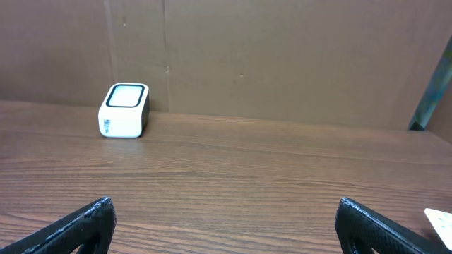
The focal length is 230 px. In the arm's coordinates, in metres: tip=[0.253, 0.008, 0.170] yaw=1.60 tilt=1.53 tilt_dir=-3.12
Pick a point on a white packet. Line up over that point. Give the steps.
White packet: at (439, 219)
Where the gripper would land: below the image
Gap right in the image ≈ 0.290 m
Gap up in the image ≈ 0.144 m
Image right, in the arm's axes = (cos(yaw), sin(yaw)) = (cos(1.60), sin(1.60)) = (-0.029, 1.000)
Image up, in the arm's axes = (-sin(yaw), cos(yaw)) = (-1.000, -0.029)
Move = gap right × image right + gap up × image up = 0.290 × (-0.029, 1.000) + 0.144 × (-1.000, -0.029) = (-0.152, 0.286) m
Target = tip + move = (0.253, 0.008) + (-0.152, 0.286) = (0.101, 0.294) m
Distance to move = √((-0.152)² + 0.286²) = 0.324 m
Lined up to begin with (within 0.02 m)? 0.324 ≥ 0.02, so no
